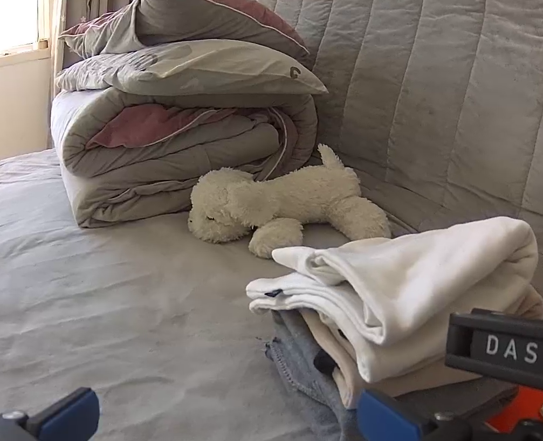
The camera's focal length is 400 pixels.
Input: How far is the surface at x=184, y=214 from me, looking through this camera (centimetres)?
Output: 75.7 centimetres
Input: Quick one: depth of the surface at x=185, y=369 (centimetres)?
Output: 38.0 centimetres
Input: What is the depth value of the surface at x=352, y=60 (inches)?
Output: 32.3 inches
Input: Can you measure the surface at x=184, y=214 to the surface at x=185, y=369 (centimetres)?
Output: 41.9 centimetres
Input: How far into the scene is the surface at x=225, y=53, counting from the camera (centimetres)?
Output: 66.4 centimetres
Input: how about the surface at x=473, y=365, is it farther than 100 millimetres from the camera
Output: Yes
